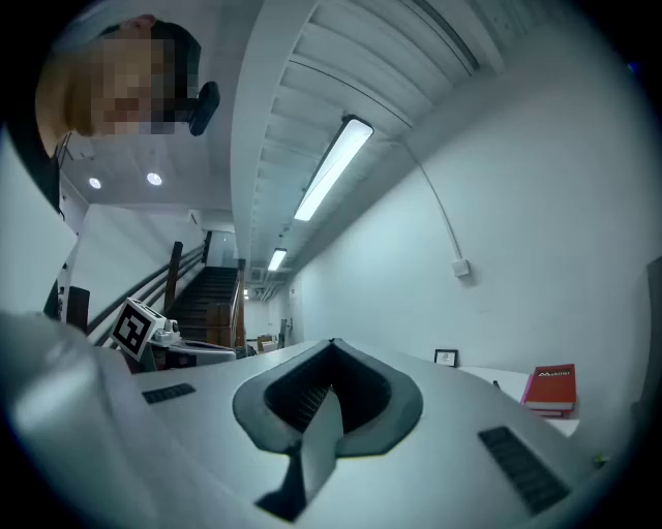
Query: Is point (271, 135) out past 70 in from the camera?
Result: No
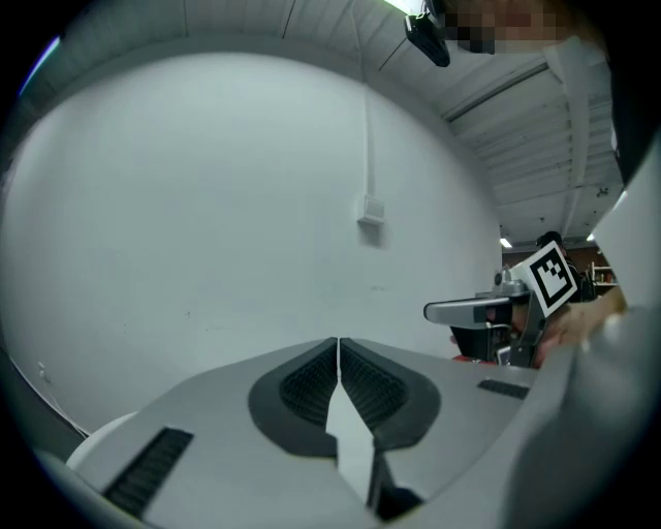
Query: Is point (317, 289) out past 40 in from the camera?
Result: No
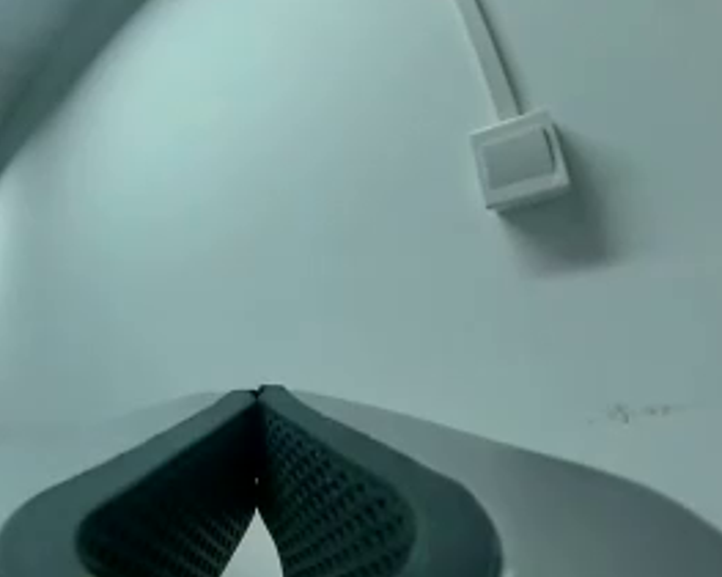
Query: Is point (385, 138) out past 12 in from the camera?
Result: Yes
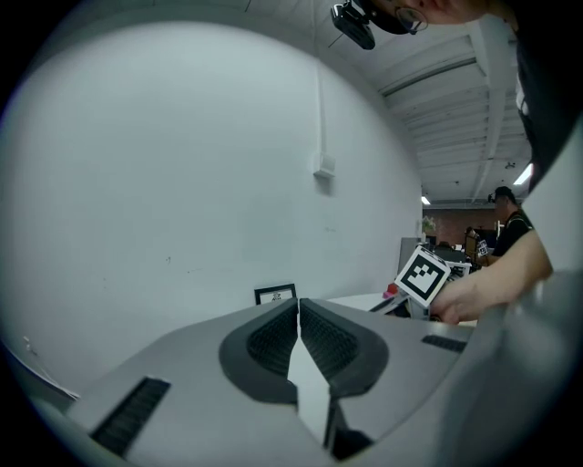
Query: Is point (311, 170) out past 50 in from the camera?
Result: No
